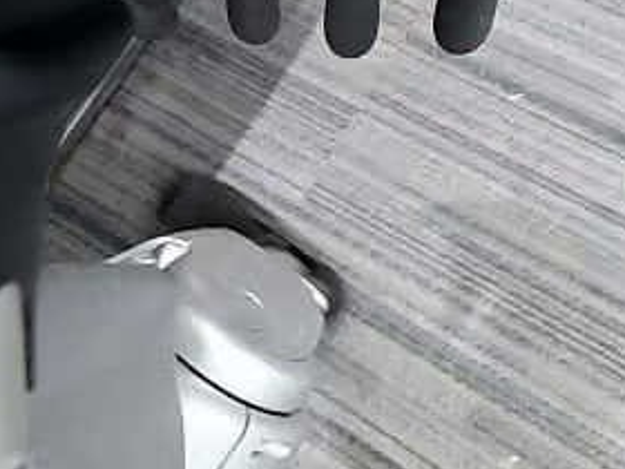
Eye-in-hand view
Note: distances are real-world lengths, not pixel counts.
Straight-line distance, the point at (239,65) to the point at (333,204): one hundred seventy millimetres.
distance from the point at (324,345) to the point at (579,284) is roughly two hundred twenty-one millimetres
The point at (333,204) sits six hundred forty millimetres from the camera.
